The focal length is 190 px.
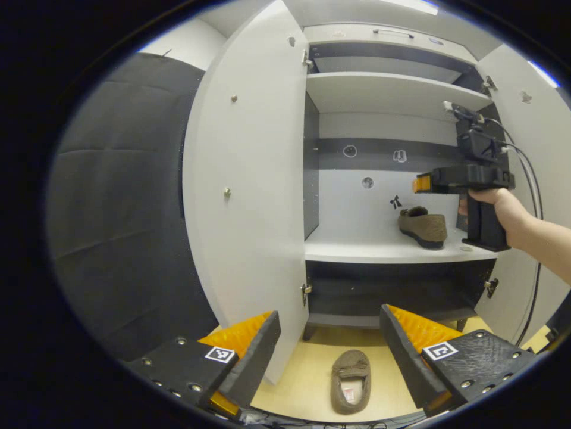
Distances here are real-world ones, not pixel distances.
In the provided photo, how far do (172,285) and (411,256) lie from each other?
39.71 inches

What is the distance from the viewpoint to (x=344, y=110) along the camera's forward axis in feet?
1.578

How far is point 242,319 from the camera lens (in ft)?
0.548

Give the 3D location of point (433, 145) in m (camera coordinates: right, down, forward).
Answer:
(0.428, -0.245, 0.404)

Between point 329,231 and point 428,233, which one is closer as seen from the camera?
point 428,233

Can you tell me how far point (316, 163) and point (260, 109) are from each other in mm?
344

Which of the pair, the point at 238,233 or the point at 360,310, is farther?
the point at 360,310

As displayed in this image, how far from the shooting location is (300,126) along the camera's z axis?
1.061ft

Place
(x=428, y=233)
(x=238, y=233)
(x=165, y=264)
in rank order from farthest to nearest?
(x=165, y=264) → (x=428, y=233) → (x=238, y=233)

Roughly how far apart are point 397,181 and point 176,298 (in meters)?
1.122

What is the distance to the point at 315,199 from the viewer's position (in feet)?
1.655

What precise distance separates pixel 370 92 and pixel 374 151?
19.9 centimetres

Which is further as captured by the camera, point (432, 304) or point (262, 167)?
point (432, 304)

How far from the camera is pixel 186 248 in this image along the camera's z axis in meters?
0.791

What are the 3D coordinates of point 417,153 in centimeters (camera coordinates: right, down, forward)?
(37.5, -20.9, 42.8)

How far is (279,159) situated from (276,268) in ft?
0.549

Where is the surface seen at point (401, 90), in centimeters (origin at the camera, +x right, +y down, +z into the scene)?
(26.1, -35.3, 30.6)

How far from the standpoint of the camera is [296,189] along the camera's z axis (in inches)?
12.61

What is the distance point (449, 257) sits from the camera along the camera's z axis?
0.243 meters

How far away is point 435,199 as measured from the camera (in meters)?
0.425

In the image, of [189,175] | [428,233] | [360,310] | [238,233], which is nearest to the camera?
[189,175]

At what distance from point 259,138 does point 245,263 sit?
0.152 meters

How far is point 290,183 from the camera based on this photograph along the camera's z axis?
29.7 cm
